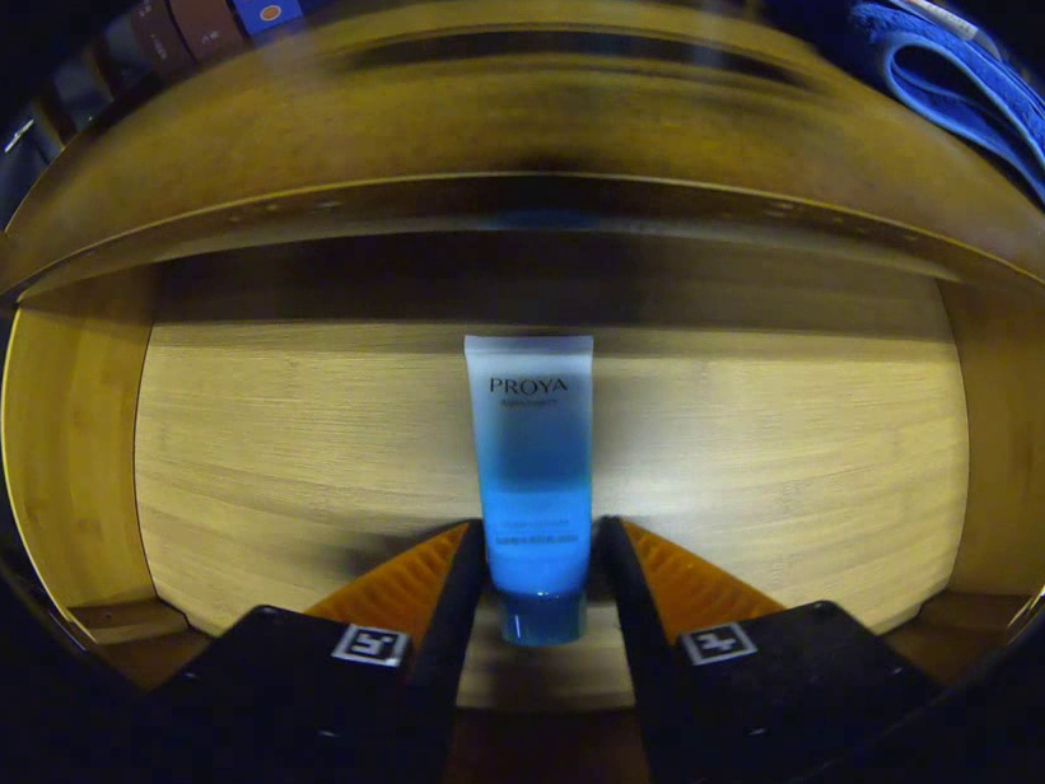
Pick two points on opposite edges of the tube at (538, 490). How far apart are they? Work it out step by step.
Real size ~ 3.3 cm
Opposite edges: (480, 490), (592, 490)
Size in the image = 592 - 480 = 112 px
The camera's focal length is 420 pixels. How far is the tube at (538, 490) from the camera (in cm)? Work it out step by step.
Distance = focal length * real size / size in the image = 420 * 3.3 / 112 = 12.4 cm
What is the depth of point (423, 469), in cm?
13.6
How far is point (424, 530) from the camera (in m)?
0.133
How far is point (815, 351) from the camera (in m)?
0.142
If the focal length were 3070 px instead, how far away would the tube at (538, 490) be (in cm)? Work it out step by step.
Distance = focal length * real size / size in the image = 3070 * 3.3 / 112 = 90.5 cm
